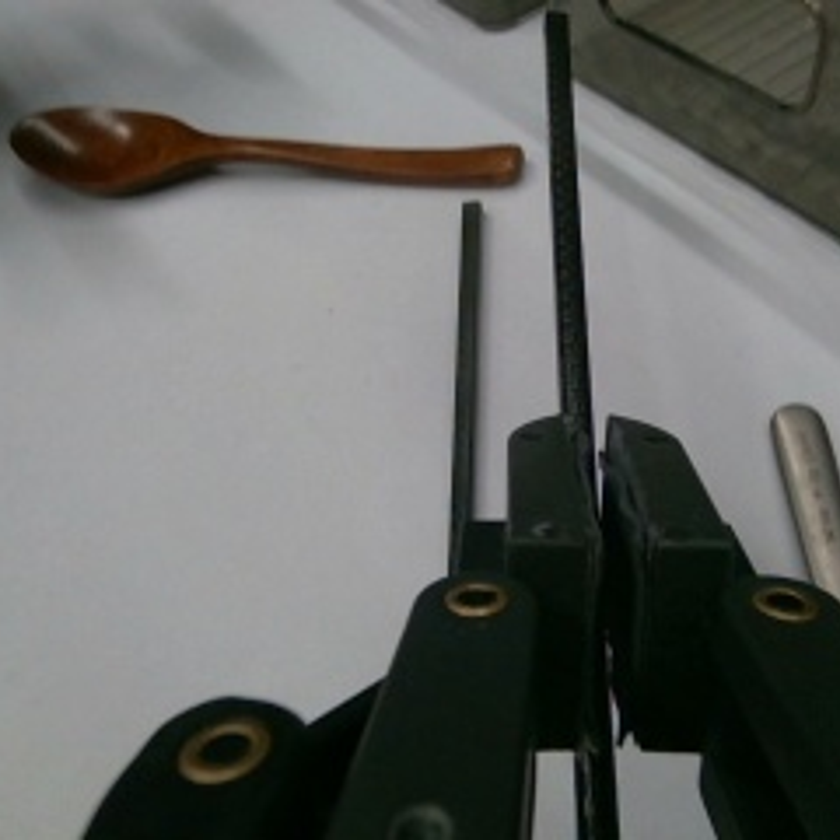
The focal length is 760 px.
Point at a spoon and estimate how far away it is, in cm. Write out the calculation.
Position in the image: (110, 152)
Edges: (15, 152), (519, 152)
Size in pixels = 519 - 15 = 504 px
True size ≈ 17.6 cm
Distance from the camera = focal length * true size / size in pixels = 760 * 17.6 / 504 = 26.5 cm
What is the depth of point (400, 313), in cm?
22.3
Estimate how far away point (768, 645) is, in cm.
6.1
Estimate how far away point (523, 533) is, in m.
0.074
